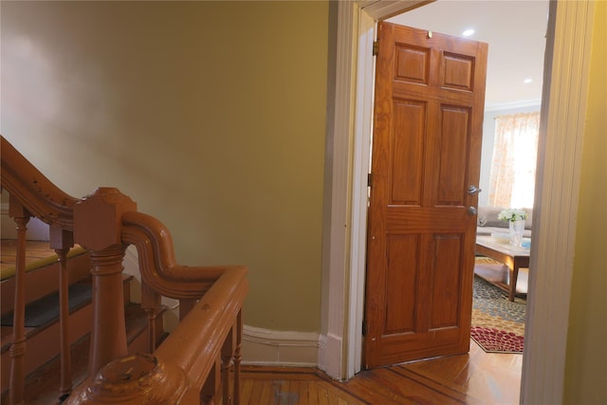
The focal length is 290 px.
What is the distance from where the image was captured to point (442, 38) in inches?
73.6

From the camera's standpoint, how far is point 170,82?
186cm

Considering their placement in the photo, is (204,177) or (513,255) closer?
(204,177)

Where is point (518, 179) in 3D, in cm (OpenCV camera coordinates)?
(417, -44, 569)

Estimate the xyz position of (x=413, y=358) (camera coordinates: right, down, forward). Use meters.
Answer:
(0.72, 1.03, 1.94)

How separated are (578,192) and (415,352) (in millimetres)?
1388

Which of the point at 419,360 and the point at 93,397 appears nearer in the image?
the point at 93,397

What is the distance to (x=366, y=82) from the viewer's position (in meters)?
1.70

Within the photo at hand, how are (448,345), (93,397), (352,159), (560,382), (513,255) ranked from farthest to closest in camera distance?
1. (513,255)
2. (448,345)
3. (352,159)
4. (560,382)
5. (93,397)

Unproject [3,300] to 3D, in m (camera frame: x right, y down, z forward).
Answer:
(-1.30, 0.42, 1.27)

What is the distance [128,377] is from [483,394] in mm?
2003

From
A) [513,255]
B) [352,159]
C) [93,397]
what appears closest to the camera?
[93,397]

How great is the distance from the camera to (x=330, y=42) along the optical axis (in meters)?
1.70

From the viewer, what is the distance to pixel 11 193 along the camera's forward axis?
2.48 feet

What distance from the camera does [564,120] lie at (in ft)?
3.44

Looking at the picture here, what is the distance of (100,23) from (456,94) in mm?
2356

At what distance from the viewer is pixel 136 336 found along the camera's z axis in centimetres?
148

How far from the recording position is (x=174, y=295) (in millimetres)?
724

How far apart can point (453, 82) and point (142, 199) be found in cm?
218

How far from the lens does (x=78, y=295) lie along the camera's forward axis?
1574 millimetres

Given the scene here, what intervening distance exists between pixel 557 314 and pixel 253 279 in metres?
1.47

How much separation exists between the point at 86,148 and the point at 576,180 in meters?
2.61

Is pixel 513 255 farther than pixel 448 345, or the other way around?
pixel 513 255
